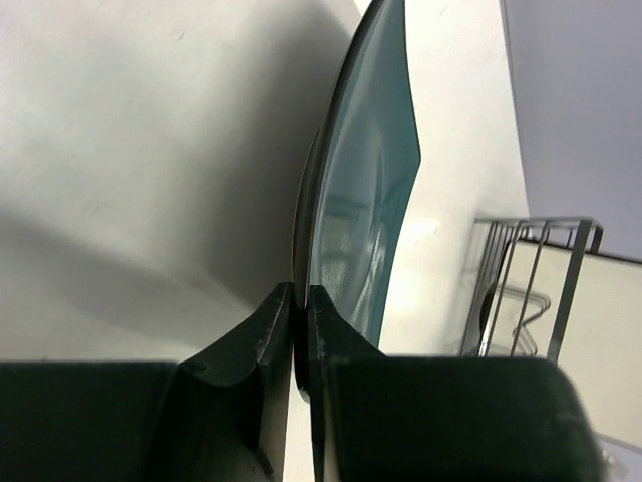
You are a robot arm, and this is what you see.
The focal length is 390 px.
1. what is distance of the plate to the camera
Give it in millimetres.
181
